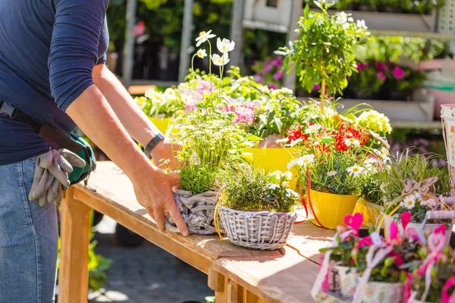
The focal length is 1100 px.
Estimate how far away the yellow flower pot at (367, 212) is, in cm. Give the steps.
Opposite edges: (353, 209), (378, 218)
Actual size ~ 7.4 cm
Apparent size = sqrt((378 - 353)**2 + (218 - 209)**2) = 27 px
Distance = focal length * actual size / apparent size = 1100 * 7.4 / 27 = 301.5 cm
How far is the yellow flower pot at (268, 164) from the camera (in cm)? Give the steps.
Opposite edges: (244, 151), (297, 183)
Actual size ~ 19.0 cm
Apparent size = sqrt((297 - 244)**2 + (183 - 151)**2) = 62 px
Distance = focal length * actual size / apparent size = 1100 * 19.0 / 62 = 337.1 cm
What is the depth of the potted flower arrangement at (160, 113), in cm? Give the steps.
Opposite edges: (135, 97), (166, 133)
Actual size ~ 17.6 cm
Apparent size = sqrt((166 - 135)**2 + (133 - 97)**2) = 48 px
Distance = focal length * actual size / apparent size = 1100 * 17.6 / 48 = 403.3 cm
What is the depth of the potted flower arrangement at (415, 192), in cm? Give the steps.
Opposite edges: (379, 187), (450, 187)
Actual size ~ 18.1 cm
Apparent size = 450 - 379 = 71 px
Distance = focal length * actual size / apparent size = 1100 * 18.1 / 71 = 280.4 cm
